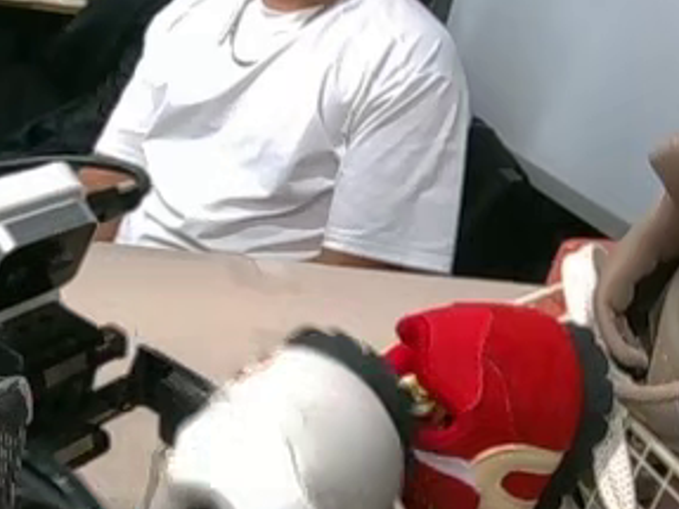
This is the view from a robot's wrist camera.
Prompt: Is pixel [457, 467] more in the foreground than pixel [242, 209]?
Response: Yes

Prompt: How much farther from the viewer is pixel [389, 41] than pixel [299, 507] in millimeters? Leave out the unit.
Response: 810

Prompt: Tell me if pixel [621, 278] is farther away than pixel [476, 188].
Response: No

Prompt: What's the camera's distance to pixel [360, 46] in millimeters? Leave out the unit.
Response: 1040

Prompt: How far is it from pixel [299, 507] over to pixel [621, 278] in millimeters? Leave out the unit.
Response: 142

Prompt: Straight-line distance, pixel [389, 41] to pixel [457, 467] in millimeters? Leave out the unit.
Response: 811

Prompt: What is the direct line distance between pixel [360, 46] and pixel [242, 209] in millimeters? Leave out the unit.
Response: 224

